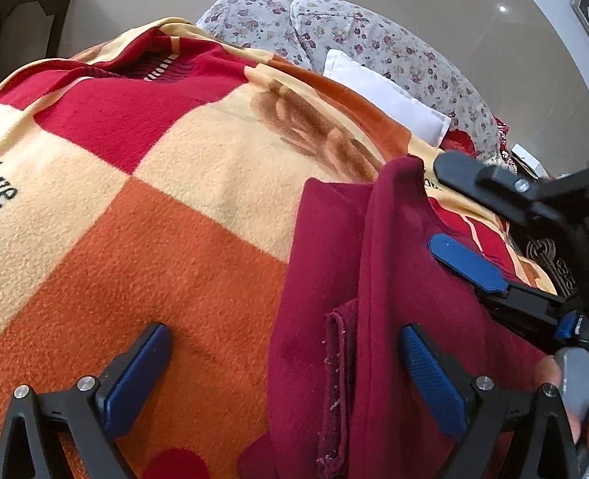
The z-distance from the camera to the white pillow at column 389, row 94 is 61.6 cm.
In the depth comparison of the patchwork blanket at column 164, row 231 and the point at column 313, row 48, the closer one is the patchwork blanket at column 164, row 231.
The white pillow at column 389, row 94 lies at a distance from the patchwork blanket at column 164, row 231 of about 70.3 cm.
The camera sees the point at column 255, row 387 at a depth of 10.5 cm.
